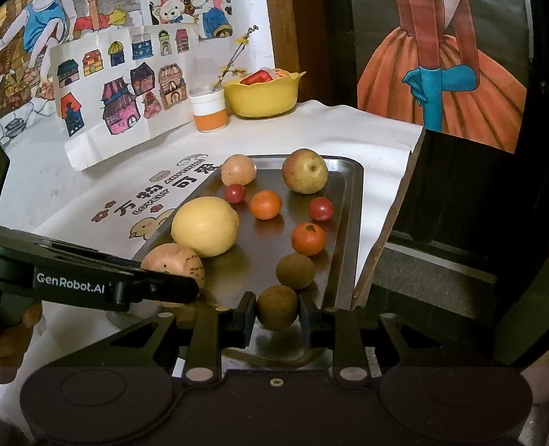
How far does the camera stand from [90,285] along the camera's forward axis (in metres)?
0.10

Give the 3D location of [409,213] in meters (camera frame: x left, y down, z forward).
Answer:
(-0.557, -0.045, 0.981)

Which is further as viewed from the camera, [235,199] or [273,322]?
[235,199]

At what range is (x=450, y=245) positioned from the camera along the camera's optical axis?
0.94 metres

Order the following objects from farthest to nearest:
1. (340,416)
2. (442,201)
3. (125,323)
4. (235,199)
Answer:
(442,201)
(235,199)
(125,323)
(340,416)

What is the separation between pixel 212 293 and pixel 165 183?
25.4 centimetres

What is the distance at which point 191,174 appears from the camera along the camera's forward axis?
16.06 inches

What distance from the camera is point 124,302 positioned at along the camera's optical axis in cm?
10.7

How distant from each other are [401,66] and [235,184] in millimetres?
744

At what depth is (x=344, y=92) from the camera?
839 mm

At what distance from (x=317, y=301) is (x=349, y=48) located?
0.88 meters

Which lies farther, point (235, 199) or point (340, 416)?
point (235, 199)

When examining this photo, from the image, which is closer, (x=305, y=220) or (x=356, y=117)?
(x=305, y=220)

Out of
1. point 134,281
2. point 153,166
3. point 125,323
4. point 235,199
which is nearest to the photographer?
point 134,281

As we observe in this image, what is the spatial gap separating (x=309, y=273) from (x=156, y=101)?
0.51 m

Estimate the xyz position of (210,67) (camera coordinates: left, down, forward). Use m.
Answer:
(0.166, -0.409, 0.585)

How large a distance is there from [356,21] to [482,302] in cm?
115.4

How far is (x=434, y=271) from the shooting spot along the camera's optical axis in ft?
3.15

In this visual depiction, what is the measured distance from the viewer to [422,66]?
0.63m

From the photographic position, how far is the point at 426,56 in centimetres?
60.1

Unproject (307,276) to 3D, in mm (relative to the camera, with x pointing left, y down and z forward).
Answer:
(-23, 37, 180)

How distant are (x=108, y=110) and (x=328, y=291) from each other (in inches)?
19.97

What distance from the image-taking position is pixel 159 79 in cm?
47.3
